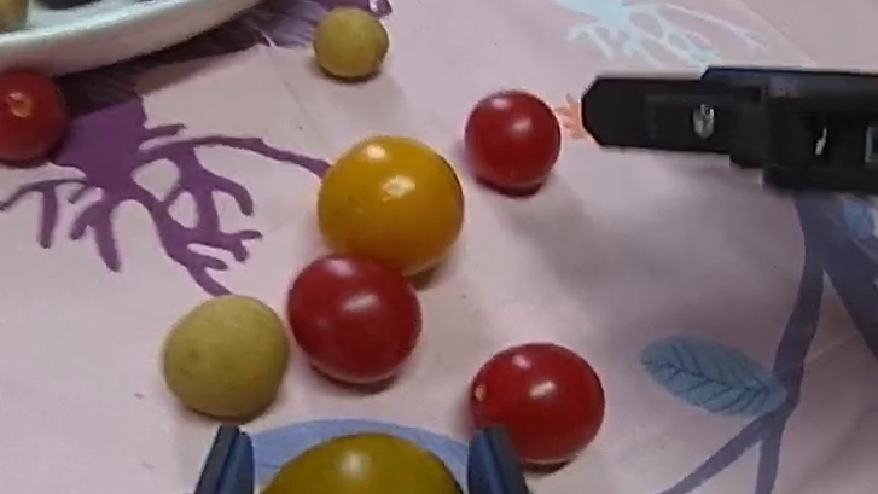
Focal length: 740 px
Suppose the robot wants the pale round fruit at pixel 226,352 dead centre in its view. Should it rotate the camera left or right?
Left.
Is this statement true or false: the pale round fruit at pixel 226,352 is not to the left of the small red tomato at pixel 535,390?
False.
